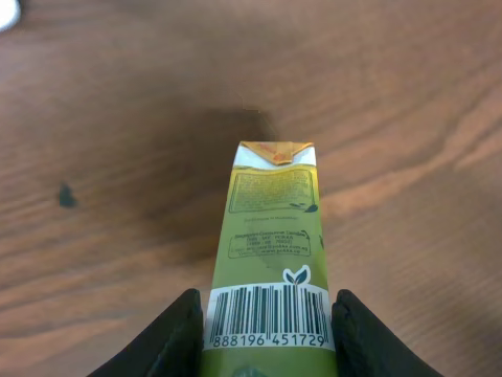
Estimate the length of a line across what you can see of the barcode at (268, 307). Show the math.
True span ≈ 1.7 cm
Endpoints: (268, 284), (268, 346)
Apparent span = 346 - 284 = 62 px
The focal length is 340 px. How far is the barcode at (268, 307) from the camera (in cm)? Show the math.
Depth = focal length × true span / apparent span = 340 × 1.7 / 62 = 9.3 cm
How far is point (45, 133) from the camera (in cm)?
21.2
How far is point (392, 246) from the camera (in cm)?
22.9
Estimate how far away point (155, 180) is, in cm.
21.5
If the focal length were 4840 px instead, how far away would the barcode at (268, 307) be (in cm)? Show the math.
Depth = focal length × true span / apparent span = 4840 × 1.7 / 62 = 132.7 cm
